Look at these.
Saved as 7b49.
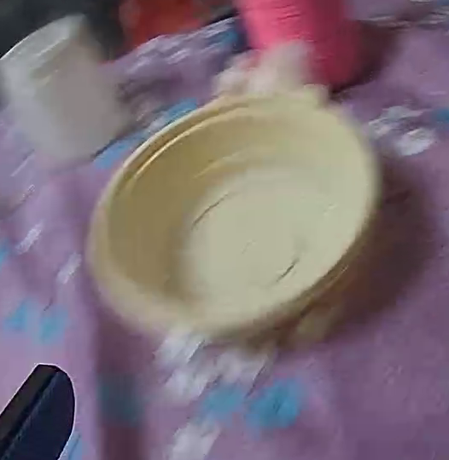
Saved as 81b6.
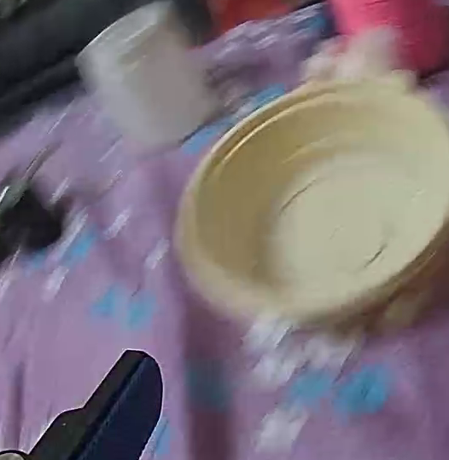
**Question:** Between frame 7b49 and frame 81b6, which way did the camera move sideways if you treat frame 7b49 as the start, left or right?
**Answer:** Left

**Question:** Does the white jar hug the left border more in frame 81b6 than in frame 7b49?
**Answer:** No

